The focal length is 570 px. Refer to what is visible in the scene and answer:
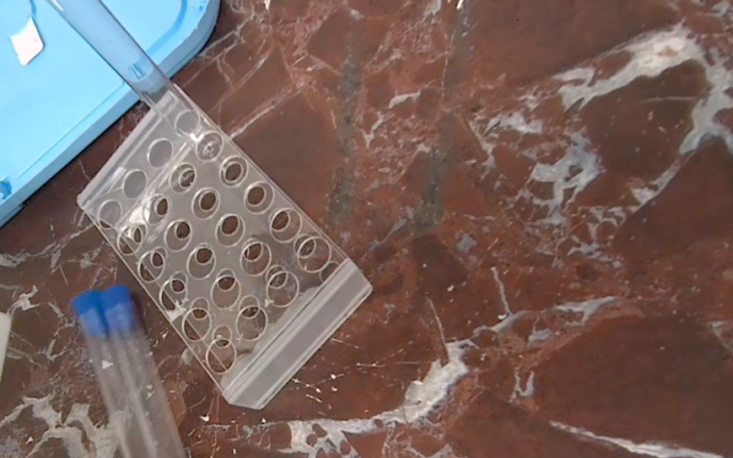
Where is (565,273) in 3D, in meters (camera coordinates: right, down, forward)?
(0.078, 0.019, 0.252)

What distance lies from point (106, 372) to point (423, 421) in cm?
16.6

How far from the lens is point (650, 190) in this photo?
25.7cm

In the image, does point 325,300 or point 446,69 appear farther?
point 446,69

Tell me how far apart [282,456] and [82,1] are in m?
0.190

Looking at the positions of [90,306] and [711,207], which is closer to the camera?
[711,207]

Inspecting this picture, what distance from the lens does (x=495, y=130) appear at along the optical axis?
27.8 centimetres

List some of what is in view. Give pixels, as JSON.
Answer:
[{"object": "clear grid rack", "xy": [219, 255]}]

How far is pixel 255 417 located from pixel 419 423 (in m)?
0.076

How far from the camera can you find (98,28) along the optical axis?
20.9 cm

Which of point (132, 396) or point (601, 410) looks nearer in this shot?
point (601, 410)

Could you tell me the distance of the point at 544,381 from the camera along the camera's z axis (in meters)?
0.239

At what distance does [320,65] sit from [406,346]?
0.472ft

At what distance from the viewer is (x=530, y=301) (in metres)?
0.251

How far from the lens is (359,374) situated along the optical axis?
0.832ft

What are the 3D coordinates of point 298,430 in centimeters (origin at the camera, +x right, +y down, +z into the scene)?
(-3.2, 8.7, 25.0)

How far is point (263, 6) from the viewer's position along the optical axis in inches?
12.98

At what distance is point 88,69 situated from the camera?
1.108 ft
